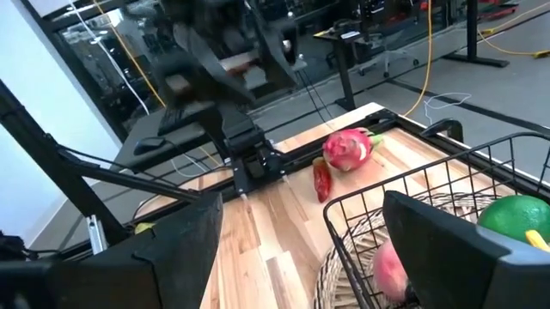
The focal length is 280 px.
- camera range to the red pepper near (321,180): 57.4 centimetres
- the pink dragon fruit near (348,148) depth from viewpoint: 55.2 centimetres
- nearest pick (the spot at (327,191), the spot at (40,223)): the spot at (327,191)
- measured depth of the spot at (45,220): 274.9 centimetres
